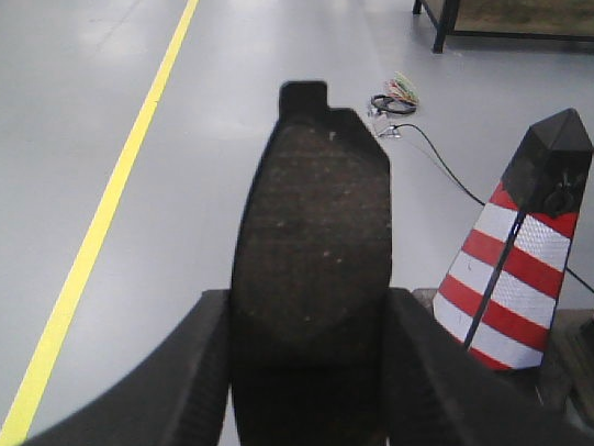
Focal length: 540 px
From where the camera sits, does the spot at (x=456, y=441) lie nearer than the spot at (x=267, y=96)? Reply YES or NO. -> YES
The spot at (x=206, y=52) is how far from the camera in metres? -> 2.7m
Of the spot at (x=80, y=242) and the spot at (x=266, y=28), is the latter farther from the camera? Reply YES or NO. -> YES
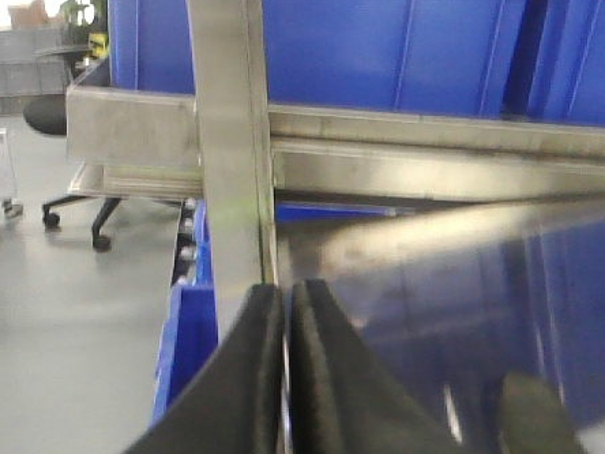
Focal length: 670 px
From where the camera sits, does the spot at (x=451, y=173) lie nearer than the spot at (x=120, y=250)? Reply YES or NO. -> YES
The spot at (x=364, y=149) is how far from the camera in metres? -> 0.6m
Of the spot at (x=577, y=386) and the spot at (x=52, y=321), is the latter farther from the camera? Reply YES or NO. -> YES
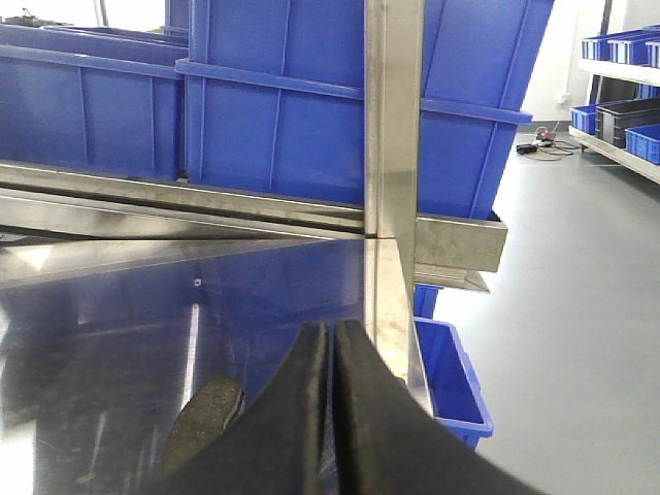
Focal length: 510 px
From where the camera sits, does the spot at (x=456, y=387) lie nearer than the spot at (x=314, y=146)? Reply YES or NO. -> NO
The spot at (x=447, y=361) is how far from the camera in metres? -> 1.2m
Of the spot at (x=391, y=179) and the spot at (x=368, y=459), is the latter farther from the camera? Reply YES or NO. -> NO
